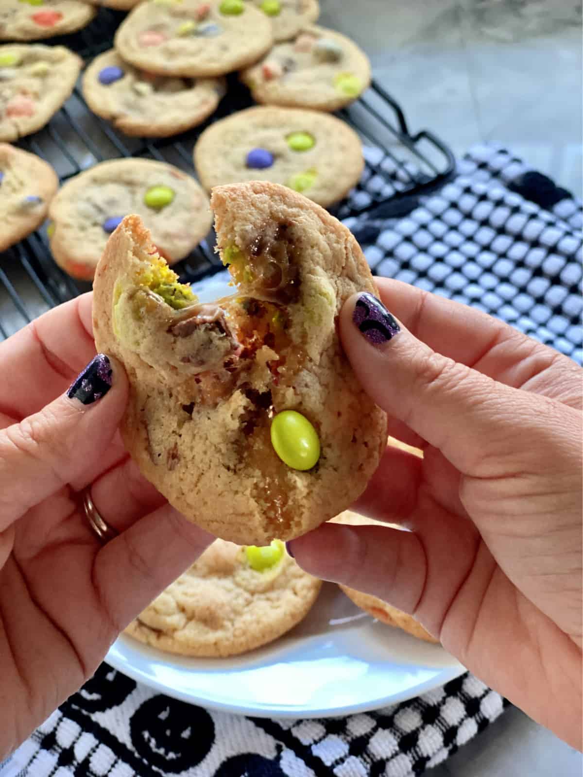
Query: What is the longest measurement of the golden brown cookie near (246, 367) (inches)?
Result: 3 inches.
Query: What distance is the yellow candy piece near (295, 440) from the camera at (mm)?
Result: 268 millimeters.
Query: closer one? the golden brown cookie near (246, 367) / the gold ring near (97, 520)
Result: The golden brown cookie.
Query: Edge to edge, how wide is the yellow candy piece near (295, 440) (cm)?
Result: 1 centimeter.
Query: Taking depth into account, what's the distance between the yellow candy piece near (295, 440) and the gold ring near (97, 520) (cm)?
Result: 9 centimeters.
